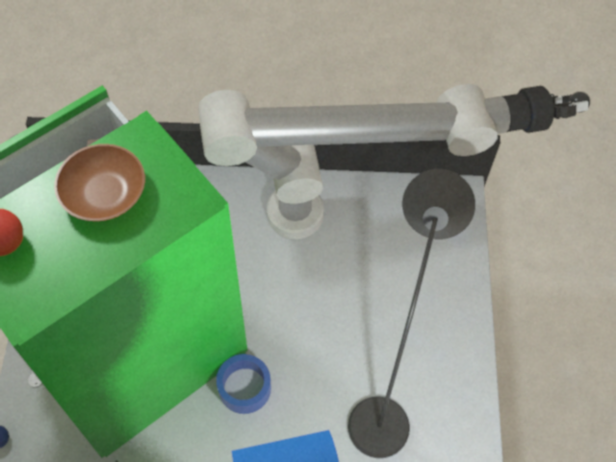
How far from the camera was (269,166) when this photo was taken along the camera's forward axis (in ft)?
5.154

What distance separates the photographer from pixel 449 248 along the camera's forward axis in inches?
70.27

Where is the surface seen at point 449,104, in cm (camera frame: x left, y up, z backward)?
(-25.3, 22.7, -156.5)

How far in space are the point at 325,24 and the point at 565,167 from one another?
91.1 centimetres

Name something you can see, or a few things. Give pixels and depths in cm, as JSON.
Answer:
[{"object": "bowl", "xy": [99, 182], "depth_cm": 118.7}]

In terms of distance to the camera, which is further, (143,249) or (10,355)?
(10,355)

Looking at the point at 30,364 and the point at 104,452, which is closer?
the point at 30,364

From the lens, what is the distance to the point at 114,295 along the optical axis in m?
1.146

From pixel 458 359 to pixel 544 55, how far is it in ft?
4.982

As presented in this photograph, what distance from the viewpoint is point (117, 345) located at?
1265 mm

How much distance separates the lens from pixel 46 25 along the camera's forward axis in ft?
9.470

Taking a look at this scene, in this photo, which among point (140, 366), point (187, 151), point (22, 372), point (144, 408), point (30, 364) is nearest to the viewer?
point (30, 364)

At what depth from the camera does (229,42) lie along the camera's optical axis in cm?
286.2

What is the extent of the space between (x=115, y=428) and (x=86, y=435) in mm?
68

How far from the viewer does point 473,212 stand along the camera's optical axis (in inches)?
58.09

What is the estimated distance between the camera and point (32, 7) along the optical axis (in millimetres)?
2923

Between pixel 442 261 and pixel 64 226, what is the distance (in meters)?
0.857

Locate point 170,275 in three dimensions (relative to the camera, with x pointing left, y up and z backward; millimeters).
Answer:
(191, -62, -1215)
